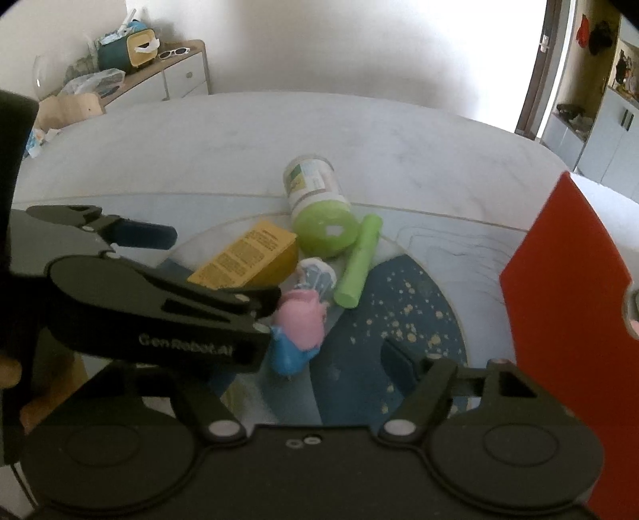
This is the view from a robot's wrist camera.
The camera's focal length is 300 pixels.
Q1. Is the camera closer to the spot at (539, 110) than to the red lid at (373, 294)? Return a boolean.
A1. red lid not visible

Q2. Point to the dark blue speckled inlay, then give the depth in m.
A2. (399, 312), 0.19 meters

